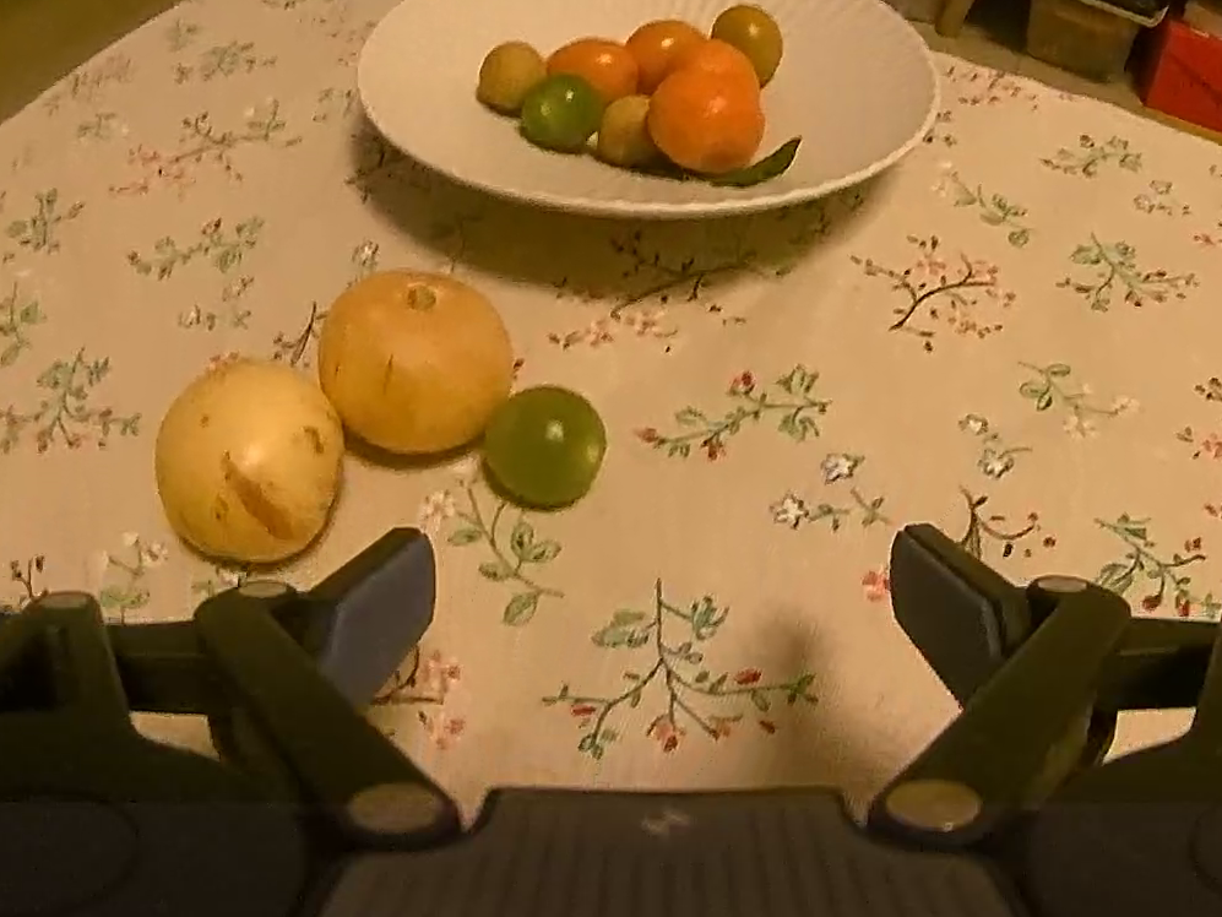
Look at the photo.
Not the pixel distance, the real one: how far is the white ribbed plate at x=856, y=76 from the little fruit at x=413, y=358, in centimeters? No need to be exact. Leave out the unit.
21
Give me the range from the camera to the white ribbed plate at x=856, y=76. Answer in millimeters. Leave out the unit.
339
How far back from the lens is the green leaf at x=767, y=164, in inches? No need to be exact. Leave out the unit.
11
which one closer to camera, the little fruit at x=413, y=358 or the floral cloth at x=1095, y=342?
little fruit
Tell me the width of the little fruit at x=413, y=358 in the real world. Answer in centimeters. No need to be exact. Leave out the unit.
5
